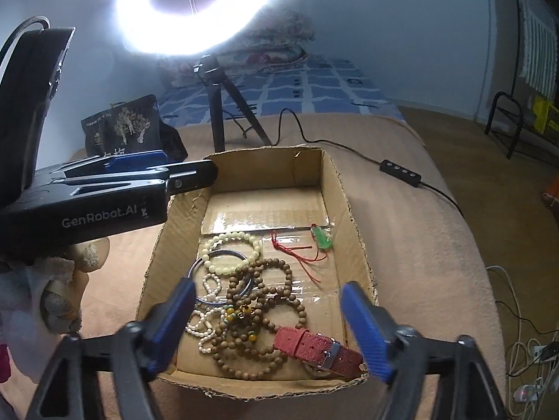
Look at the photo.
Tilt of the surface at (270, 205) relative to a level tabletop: 2°
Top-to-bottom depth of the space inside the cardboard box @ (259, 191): 5.6 centimeters
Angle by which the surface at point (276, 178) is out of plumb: 8°
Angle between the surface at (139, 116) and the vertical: 8°
